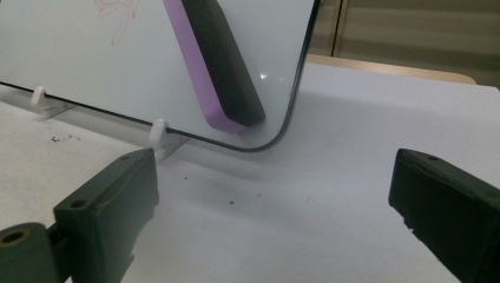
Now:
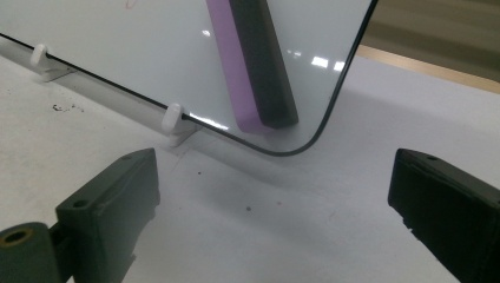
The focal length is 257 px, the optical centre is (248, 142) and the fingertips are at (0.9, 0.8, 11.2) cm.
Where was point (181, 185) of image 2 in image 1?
[169, 190]
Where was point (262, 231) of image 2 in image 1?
[245, 220]
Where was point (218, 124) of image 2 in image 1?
[197, 130]
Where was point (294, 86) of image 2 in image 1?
[258, 89]
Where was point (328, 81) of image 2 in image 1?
[287, 82]
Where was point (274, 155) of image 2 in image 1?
[249, 151]
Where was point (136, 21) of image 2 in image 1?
[120, 55]
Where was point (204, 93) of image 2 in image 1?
[183, 107]
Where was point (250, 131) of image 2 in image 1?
[222, 129]
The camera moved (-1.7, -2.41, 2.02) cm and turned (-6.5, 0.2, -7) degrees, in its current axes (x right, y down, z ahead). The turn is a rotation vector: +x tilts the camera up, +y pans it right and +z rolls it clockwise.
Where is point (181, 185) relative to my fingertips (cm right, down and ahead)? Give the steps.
Same point in image 1: (169, 190)
Lens distortion: small
With the camera's turn undone = (169, 190) rotated by (6.5, -0.2, 7) degrees = (166, 151)
Shift in y = 151 − 185 = -34 px
Pixels from centre = 151 − 142 = 9 px
Depth = (focal length × move down − pixels from centre × move ahead) ÷ shift = (257 × (-2.41) − 9 × 2.02) ÷ (-34) = (-619.37 − 18.18) ÷ (-34) = -637.55 ÷ (-34) = 18.8 cm
Right of the camera = (x − centre x) × depth ÷ focal length = (181 − 248) × 18.8 ÷ 257 = -4.9 cm
Down from the camera = (y − centre y) × depth ÷ focal length = (185 − 142) × 18.8 ÷ 257 = 3.1 cm
Offset = (right, down, depth) − fingertips = (-4.9, 3.1, 18.8) − (0.9, 0.8, 11.2) = (-5.8, 2.3, 7.6) cm
Would the fingertips close on that exact spot? no
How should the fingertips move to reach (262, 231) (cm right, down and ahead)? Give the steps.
Same point in image 1: (245, 220)
Lens distortion: small
With the camera's turn undone = (245, 220) rotated by (6.5, -0.2, 7) degrees = (237, 188)
Shift in y = 188 − 231 = -43 px
Pixels from centre = 188 − 142 = 46 px
Depth = (focal length × move down − pixels from centre × move ahead) ÷ shift = (257 × (-2.41) − 46 × 2.02) ÷ (-43) = (-619.37 − 92.92) ÷ (-43) = -712.29 ÷ (-43) = 16.6 cm
Right of the camera = (x − centre x) × depth ÷ focal length = (262 − 248) × 16.6 ÷ 257 = 0.9 cm
Down from the camera = (y − centre y) × depth ÷ focal length = (231 − 142) × 16.6 ÷ 257 = 5.7 cm
Offset = (right, down, depth) − fingertips = (0.9, 5.7, 16.6) − (0.9, 0.8, 11.2) = (0.0, 4.9, 5.4) cm
Would the fingertips close on that exact spot? no
